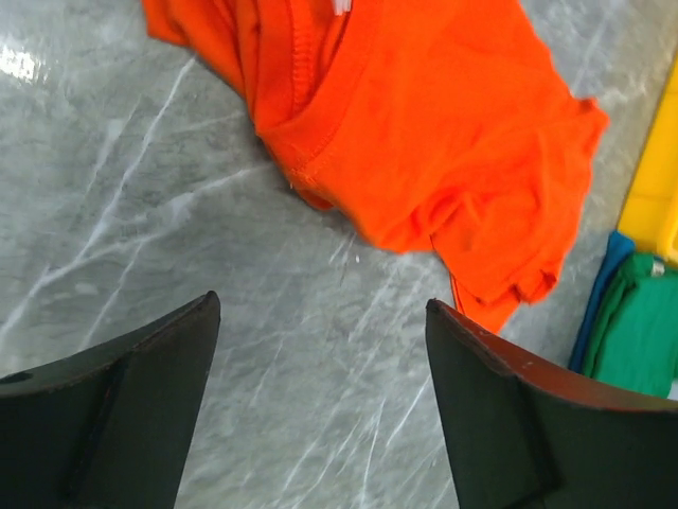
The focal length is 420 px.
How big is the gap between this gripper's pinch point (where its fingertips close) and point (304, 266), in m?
0.11

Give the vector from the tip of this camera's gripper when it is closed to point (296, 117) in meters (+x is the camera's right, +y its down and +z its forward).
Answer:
(-0.013, -0.082, 0.041)

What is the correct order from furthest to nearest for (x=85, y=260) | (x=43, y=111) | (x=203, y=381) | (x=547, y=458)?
(x=85, y=260) → (x=43, y=111) → (x=203, y=381) → (x=547, y=458)

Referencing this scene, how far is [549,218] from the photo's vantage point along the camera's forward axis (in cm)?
31.4

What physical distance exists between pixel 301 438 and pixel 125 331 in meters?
0.15

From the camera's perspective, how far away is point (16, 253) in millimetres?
170

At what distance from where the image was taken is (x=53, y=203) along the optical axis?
6.82 inches

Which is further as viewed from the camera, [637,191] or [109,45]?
[637,191]

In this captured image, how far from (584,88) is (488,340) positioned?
0.40 metres

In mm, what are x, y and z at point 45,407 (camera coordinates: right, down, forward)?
(-44, 23, 62)

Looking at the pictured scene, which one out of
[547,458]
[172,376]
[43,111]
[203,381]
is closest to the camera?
[547,458]

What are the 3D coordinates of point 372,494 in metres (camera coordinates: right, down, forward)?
(0.030, 0.204, 0.355)

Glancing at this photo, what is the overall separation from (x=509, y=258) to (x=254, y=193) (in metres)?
0.21

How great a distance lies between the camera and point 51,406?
63mm

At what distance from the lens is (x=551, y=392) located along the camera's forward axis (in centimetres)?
6.8

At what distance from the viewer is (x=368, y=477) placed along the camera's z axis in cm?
34.6

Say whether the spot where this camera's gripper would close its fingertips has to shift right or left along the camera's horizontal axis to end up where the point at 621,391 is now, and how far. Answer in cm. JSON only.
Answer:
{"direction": "right", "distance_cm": 5.7}

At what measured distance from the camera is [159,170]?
0.636 feet

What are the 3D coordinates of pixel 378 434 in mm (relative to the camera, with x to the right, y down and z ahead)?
(34, 145, 338)

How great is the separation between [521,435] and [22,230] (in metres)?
0.19

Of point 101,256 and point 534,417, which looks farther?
point 101,256

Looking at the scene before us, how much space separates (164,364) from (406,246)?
197 millimetres

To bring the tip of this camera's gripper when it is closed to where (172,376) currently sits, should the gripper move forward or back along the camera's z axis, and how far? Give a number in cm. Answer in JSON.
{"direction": "back", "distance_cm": 4.2}

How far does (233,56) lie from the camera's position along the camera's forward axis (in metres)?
0.19

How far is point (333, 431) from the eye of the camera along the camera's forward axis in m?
0.31

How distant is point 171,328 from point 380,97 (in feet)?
0.52

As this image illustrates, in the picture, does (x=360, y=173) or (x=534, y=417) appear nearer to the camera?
(x=534, y=417)
